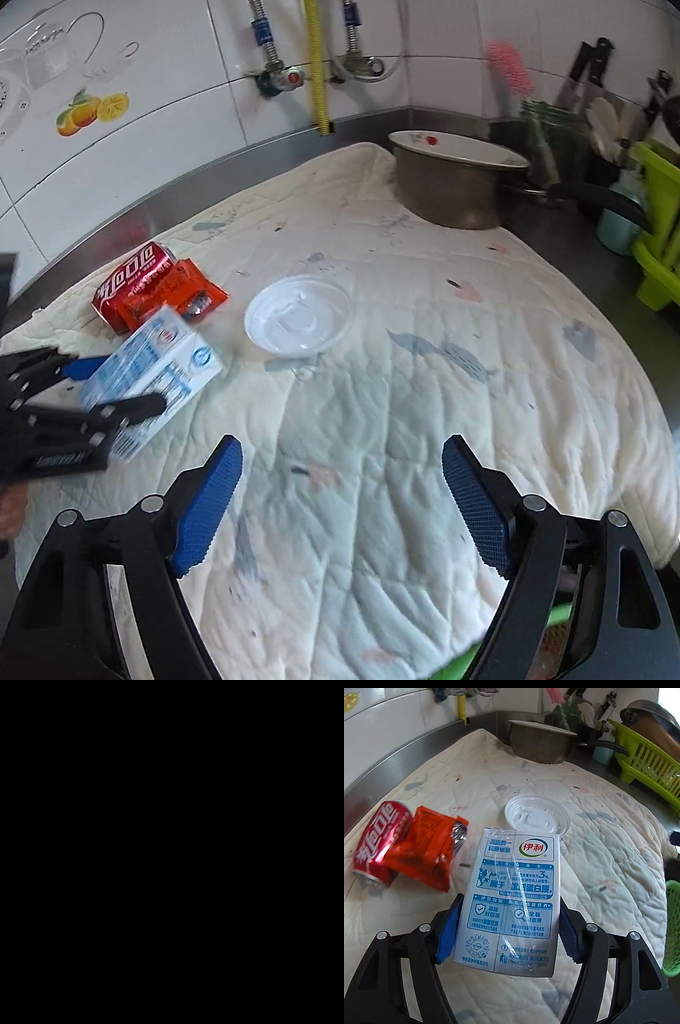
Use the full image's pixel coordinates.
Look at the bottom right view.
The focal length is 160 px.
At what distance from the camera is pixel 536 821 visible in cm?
23.7

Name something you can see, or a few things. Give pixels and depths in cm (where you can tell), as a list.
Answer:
- green basket [679,926]
- red cola can [378,846]: 13.5 cm
- lime dish rack [657,773]
- white plastic lid [537,817]: 24.2 cm
- quilted mat [598,856]: 20.8 cm
- metal pot [541,744]: 30.7 cm

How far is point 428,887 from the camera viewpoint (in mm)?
174

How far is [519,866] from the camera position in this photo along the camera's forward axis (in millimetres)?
111

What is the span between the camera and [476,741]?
1.122 ft

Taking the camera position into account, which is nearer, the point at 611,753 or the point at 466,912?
the point at 466,912

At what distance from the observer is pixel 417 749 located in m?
0.210

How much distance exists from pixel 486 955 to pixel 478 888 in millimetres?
44

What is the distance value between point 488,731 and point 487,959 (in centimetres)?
55.7

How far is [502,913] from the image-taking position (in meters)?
0.094

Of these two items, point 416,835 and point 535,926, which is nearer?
point 535,926

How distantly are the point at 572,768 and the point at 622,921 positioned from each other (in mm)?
367

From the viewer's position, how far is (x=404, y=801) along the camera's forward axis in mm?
226

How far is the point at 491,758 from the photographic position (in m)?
0.356

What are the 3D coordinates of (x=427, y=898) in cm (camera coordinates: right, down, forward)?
(-10.0, 5.2, 16.6)

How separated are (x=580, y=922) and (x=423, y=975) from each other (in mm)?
83

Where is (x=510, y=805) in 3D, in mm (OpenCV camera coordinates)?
(-3, -83, 254)

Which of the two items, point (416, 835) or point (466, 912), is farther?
point (416, 835)
